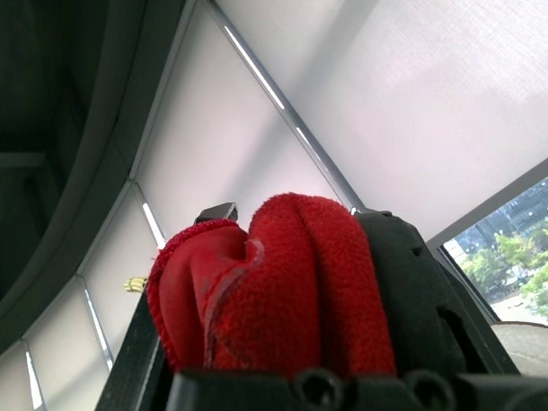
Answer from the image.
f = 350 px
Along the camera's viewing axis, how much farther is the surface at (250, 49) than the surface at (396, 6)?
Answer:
approximately 38.4 centimetres
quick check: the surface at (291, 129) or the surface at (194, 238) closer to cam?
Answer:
the surface at (194, 238)
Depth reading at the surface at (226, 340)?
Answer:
approximately 6.2 centimetres
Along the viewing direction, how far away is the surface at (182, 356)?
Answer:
approximately 6.6 centimetres
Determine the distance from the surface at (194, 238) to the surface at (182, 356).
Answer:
approximately 2.3 centimetres
